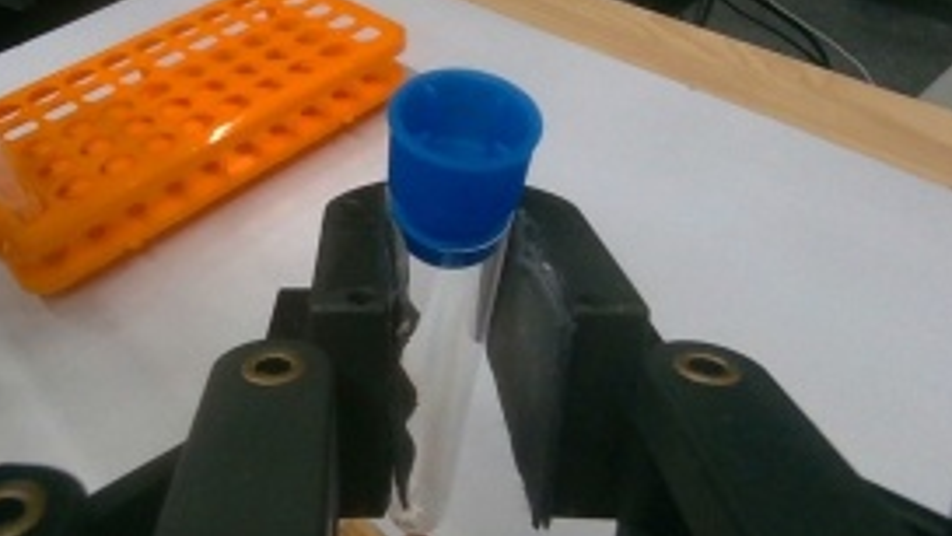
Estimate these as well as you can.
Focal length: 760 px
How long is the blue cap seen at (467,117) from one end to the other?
2.0cm
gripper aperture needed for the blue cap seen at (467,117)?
1.3cm
